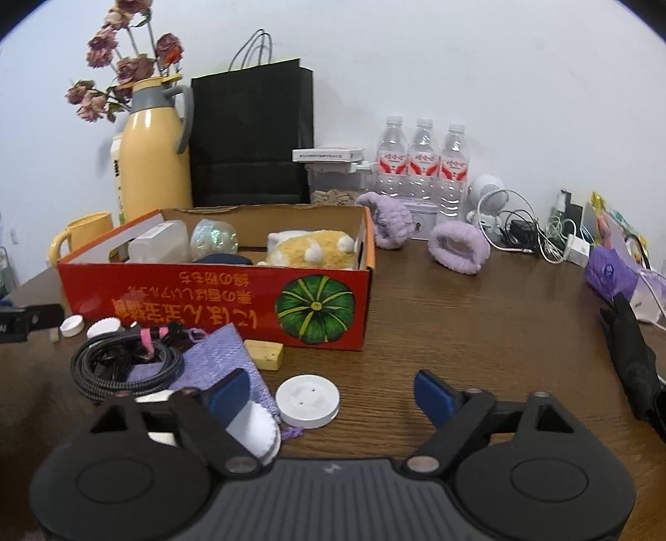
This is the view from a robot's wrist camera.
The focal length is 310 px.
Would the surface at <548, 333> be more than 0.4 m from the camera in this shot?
No.
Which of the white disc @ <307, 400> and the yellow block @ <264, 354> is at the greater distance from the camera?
yellow block
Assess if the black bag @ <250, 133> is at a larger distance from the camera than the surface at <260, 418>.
Yes.
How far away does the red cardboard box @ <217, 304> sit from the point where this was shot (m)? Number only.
0.232
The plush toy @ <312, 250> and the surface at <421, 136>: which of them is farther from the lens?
surface at <421, 136>
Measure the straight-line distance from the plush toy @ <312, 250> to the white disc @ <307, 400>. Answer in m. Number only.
0.144
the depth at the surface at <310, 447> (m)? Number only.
0.165
